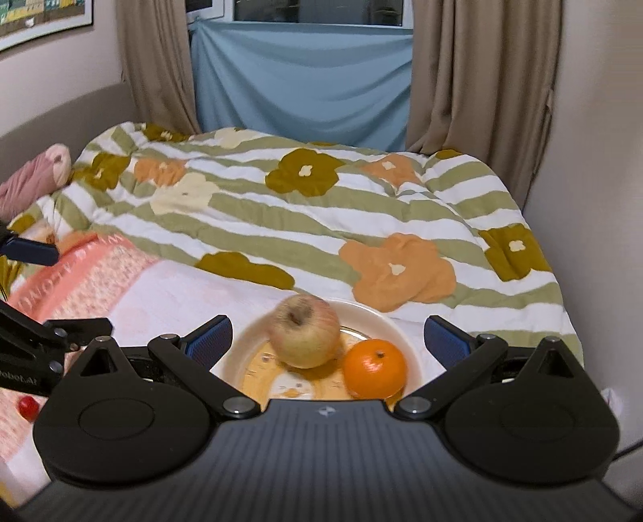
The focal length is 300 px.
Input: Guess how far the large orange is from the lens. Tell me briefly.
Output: Looks like 9.8 inches.
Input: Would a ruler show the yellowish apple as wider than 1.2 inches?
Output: Yes.
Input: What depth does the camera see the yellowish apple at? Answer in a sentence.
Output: It's about 10.5 inches away.
